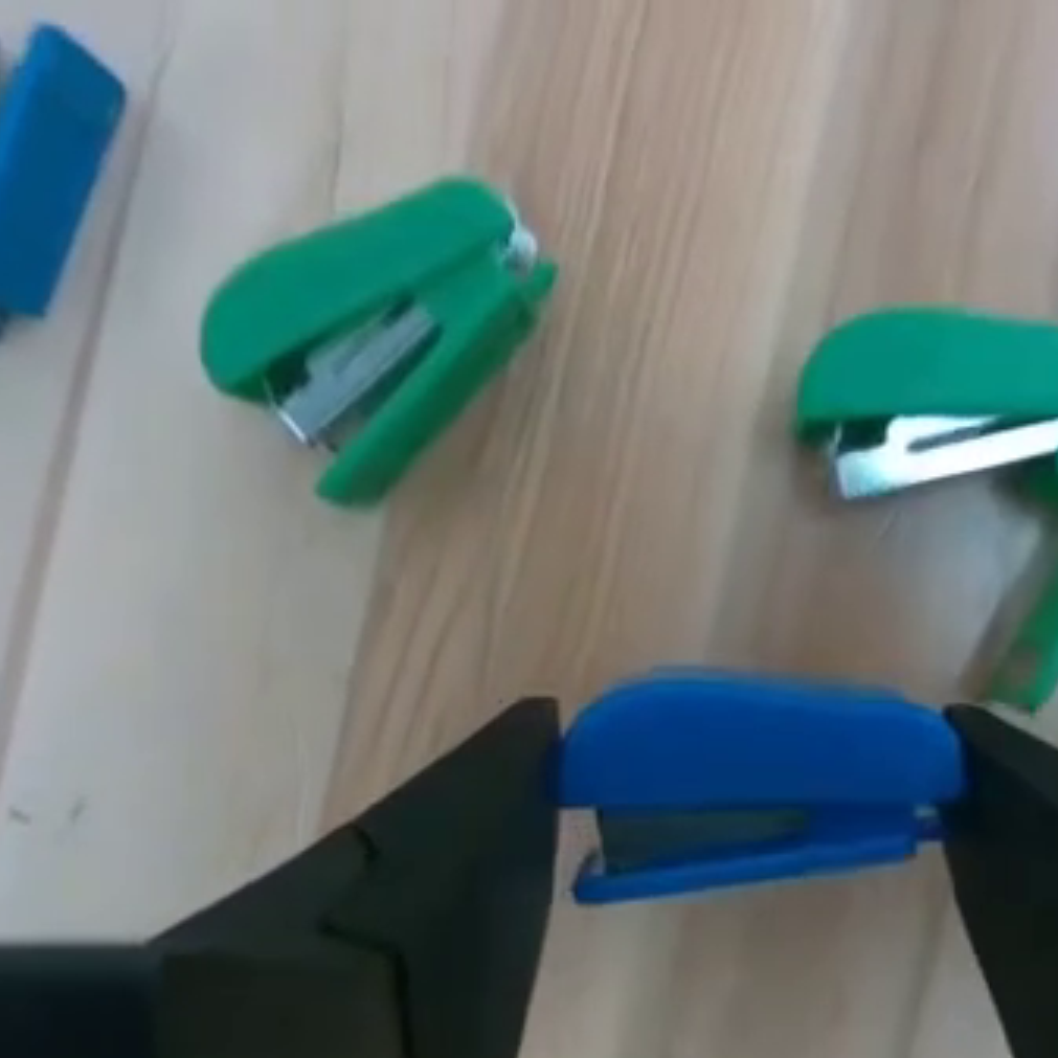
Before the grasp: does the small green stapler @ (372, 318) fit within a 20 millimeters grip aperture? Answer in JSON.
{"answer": false}
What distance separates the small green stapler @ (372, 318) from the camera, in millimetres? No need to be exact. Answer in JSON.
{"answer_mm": 116}
